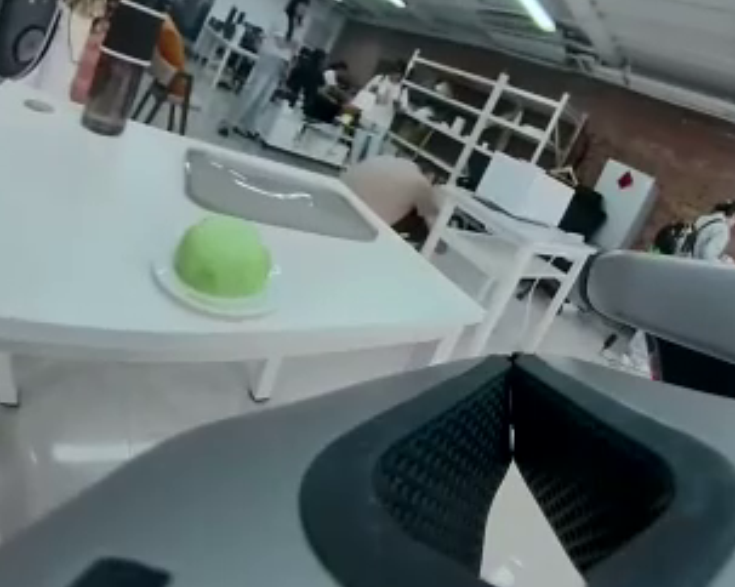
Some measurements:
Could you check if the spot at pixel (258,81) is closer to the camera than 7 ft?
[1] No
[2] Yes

1

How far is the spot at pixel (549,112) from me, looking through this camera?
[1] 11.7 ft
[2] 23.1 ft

1

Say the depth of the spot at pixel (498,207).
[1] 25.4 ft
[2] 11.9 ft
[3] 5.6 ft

3

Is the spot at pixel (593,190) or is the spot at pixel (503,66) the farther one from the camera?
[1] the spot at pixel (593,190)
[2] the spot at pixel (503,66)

2

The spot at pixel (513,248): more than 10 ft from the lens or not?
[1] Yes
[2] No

2

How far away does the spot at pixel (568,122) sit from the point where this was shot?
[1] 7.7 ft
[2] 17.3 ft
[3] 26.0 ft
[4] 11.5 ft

4

